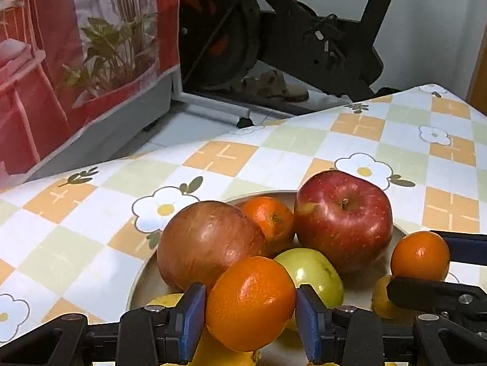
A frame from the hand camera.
**Which is horizontally closer to the image's left edge, the orange near 252,300 or the red apple near 342,218?**
The orange

**If the red apple near 342,218 were knocked directly away from the orange near 252,300, would it slide toward the right or left edge of the picture?**
Right

**A helper must lay a rope straight from the camera to one object. Which requires the longest rope, the orange near 252,300 or the red apple near 342,218?**
The red apple

